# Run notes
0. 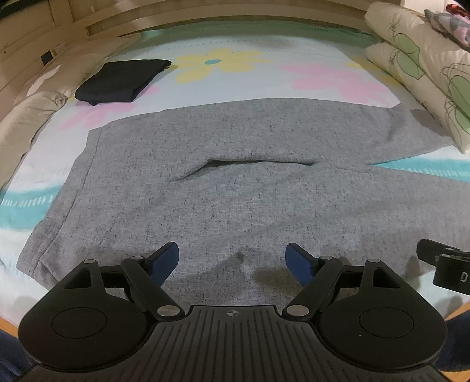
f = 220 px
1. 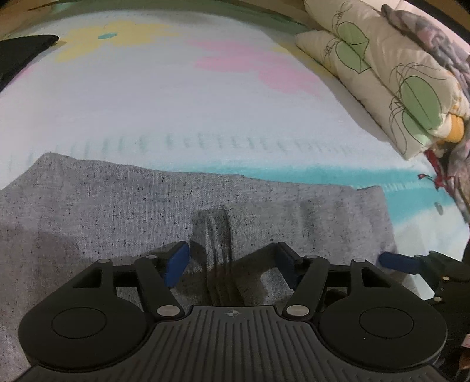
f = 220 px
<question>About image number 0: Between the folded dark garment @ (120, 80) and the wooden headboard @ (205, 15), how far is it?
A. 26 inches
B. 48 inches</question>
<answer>A. 26 inches</answer>
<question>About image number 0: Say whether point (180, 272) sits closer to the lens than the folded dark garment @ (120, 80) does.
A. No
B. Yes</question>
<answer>B. Yes</answer>
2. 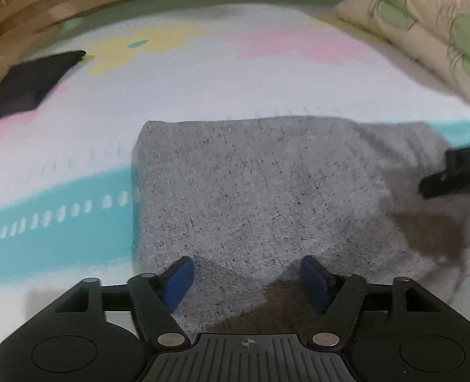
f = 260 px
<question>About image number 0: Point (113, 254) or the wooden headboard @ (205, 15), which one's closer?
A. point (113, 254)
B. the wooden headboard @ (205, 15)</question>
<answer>A. point (113, 254)</answer>
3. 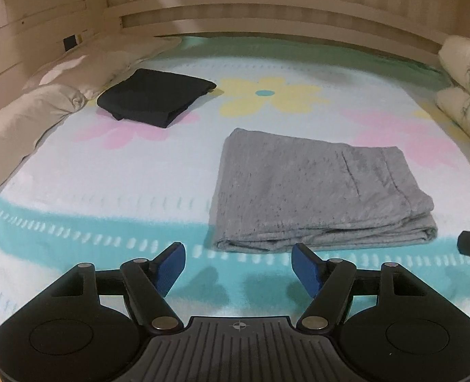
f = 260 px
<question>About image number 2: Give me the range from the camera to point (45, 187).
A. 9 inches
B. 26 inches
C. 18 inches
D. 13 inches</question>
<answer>A. 9 inches</answer>
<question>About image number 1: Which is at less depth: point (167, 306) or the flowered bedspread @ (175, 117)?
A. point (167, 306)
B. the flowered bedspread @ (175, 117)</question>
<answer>A. point (167, 306)</answer>
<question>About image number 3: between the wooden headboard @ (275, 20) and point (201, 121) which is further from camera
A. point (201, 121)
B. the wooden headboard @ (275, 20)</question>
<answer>B. the wooden headboard @ (275, 20)</answer>
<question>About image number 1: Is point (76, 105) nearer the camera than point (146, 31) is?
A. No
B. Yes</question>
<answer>B. Yes</answer>
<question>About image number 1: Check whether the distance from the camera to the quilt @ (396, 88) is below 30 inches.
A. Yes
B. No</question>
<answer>A. Yes</answer>
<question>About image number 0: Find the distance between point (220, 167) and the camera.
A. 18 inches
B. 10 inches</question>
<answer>B. 10 inches</answer>
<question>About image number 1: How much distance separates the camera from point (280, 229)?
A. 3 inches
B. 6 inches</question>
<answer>B. 6 inches</answer>
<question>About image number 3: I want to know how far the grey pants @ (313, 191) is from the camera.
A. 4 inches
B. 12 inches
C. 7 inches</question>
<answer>B. 12 inches</answer>
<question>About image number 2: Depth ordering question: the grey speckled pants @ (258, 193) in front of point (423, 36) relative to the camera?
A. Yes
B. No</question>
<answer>A. Yes</answer>
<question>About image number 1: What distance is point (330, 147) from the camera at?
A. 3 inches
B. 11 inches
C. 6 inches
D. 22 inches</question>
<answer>B. 11 inches</answer>
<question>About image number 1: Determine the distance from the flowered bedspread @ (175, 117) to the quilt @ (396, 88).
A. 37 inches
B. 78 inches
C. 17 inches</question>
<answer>C. 17 inches</answer>
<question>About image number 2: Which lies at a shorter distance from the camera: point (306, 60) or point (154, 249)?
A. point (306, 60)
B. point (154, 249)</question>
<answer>B. point (154, 249)</answer>
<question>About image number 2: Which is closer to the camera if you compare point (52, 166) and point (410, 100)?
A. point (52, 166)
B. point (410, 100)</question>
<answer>A. point (52, 166)</answer>
